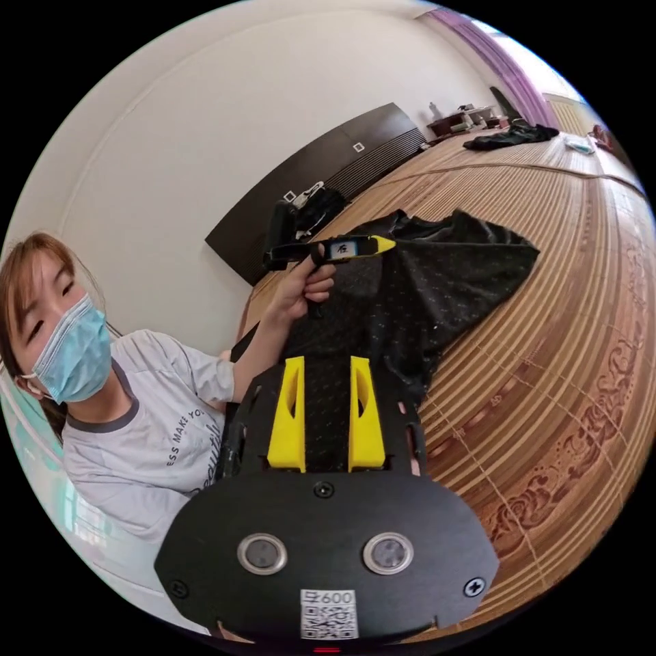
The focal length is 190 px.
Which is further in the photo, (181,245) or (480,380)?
(181,245)

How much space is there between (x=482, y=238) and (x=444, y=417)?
28.5cm

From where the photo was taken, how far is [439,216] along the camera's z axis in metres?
0.36

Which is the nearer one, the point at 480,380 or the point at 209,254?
the point at 480,380

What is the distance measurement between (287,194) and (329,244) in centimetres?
153.0

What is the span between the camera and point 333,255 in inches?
10.15

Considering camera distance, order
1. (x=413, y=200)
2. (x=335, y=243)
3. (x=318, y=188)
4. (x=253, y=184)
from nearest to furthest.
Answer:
(x=335, y=243) < (x=413, y=200) < (x=318, y=188) < (x=253, y=184)

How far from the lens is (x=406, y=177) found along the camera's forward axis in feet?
2.34

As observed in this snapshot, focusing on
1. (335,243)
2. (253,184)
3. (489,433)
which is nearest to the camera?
(489,433)

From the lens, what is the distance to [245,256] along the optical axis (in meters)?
1.50

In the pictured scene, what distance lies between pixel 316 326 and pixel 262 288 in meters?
0.87

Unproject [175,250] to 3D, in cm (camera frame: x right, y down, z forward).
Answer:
(-138.6, -78.2, 131.7)

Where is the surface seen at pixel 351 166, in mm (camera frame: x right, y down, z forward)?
(196, -1473, 1275)

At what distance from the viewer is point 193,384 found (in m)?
0.42

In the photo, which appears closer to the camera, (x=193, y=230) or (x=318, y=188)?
(x=318, y=188)

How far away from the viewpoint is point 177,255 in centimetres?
133.9

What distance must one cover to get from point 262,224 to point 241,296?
640 mm

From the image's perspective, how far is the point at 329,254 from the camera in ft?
0.85

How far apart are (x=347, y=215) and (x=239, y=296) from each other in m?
1.13

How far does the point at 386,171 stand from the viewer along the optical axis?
1.32 meters

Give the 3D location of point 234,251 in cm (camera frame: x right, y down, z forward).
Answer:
(-82.0, -74.0, 147.1)

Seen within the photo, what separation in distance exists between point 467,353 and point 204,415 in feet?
1.92

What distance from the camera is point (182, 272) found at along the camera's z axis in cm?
141.6
